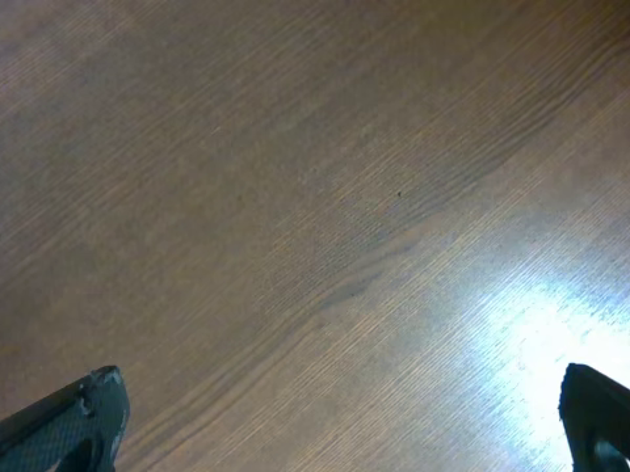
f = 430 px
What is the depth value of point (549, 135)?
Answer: around 35.9 cm
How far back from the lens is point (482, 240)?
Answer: around 34.6 cm
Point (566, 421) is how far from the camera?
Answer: around 9.0 cm
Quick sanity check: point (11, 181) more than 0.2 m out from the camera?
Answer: yes
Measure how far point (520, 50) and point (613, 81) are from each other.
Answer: around 9.1 cm
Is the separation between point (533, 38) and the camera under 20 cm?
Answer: no
